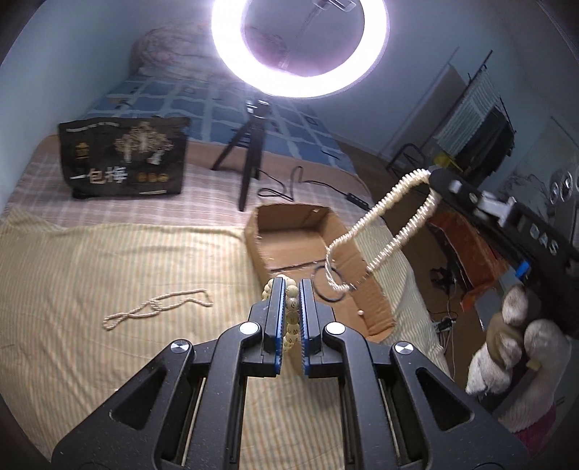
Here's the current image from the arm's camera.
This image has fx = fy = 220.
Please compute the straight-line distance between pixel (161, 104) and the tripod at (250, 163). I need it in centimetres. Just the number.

50.0

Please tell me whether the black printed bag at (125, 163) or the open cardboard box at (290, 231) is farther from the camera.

open cardboard box

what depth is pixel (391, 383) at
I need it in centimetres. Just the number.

5.7

